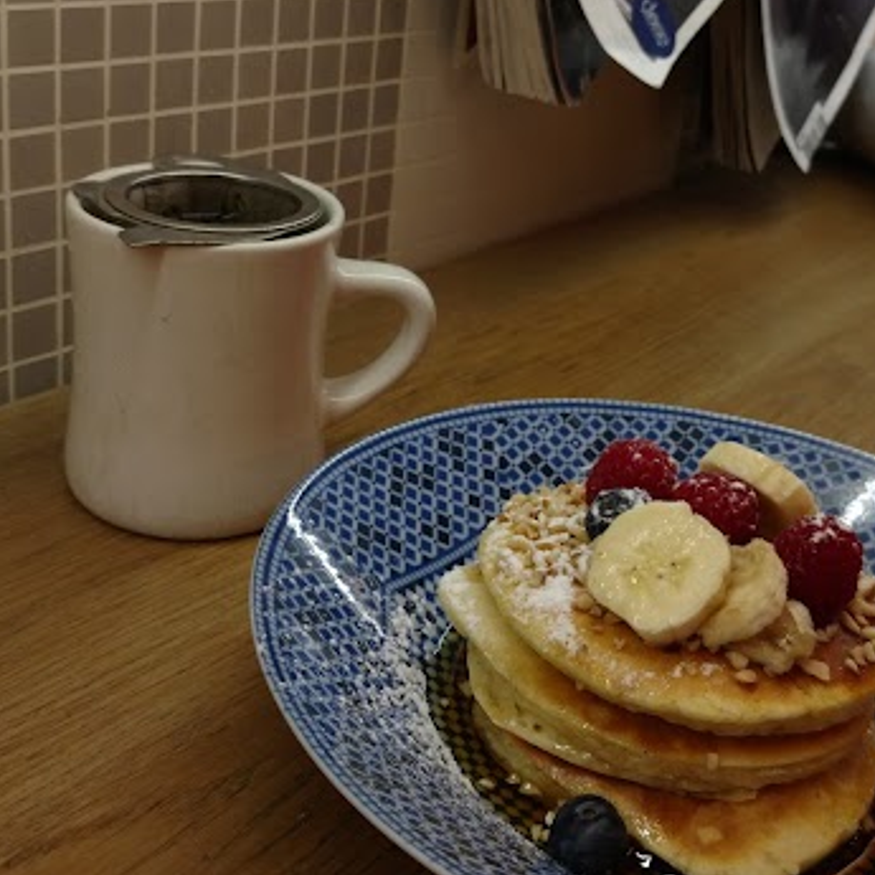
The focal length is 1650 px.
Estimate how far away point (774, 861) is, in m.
0.403
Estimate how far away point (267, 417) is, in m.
0.499
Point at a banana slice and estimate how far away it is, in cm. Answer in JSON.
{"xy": [660, 569], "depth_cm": 42.8}
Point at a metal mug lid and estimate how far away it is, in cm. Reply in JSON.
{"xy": [201, 204], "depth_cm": 51.8}
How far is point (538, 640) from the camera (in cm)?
42.5
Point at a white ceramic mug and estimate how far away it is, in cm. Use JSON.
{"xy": [214, 369], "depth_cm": 48.3}
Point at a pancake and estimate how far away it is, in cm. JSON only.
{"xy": [612, 726], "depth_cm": 41.6}
